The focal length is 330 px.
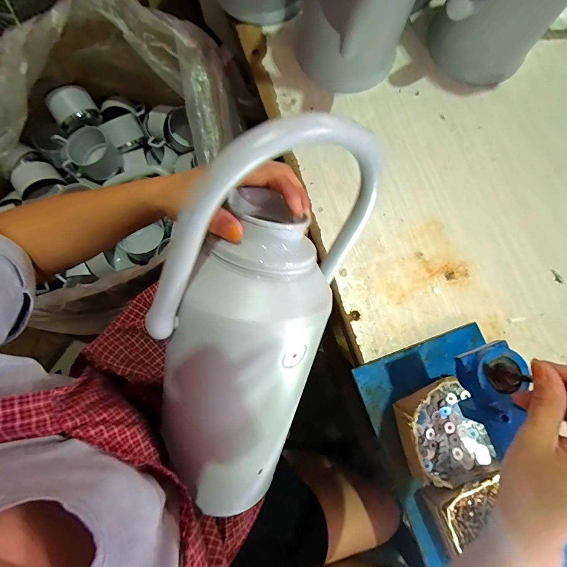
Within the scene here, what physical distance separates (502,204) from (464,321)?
0.215 m

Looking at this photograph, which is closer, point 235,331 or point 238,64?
point 235,331

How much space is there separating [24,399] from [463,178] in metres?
0.640

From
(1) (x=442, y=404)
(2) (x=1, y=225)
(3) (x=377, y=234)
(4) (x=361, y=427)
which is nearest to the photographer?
(2) (x=1, y=225)

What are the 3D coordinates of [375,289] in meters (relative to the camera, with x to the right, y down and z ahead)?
(0.143, 0.009, 0.516)

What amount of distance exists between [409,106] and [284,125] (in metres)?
0.492

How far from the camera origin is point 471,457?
442mm

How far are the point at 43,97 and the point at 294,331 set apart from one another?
1.014 m

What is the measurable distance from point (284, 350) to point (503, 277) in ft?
1.424

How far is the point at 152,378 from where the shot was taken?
1.609ft

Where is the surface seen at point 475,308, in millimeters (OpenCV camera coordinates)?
(297, 39, 515)

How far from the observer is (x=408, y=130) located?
565 millimetres

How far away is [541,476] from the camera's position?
23.1 cm

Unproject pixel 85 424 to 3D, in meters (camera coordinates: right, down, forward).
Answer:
(-0.168, 0.120, 0.282)

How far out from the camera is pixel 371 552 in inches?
25.44

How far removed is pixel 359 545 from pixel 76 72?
124.6cm

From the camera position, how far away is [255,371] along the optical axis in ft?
0.928

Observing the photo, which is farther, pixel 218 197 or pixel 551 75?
pixel 551 75

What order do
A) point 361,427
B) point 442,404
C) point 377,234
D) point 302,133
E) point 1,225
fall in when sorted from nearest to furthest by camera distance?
1. point 302,133
2. point 1,225
3. point 442,404
4. point 377,234
5. point 361,427

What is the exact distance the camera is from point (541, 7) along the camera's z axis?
465mm

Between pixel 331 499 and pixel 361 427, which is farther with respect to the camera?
pixel 361 427

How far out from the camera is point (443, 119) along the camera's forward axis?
574mm

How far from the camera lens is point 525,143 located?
57.8 cm
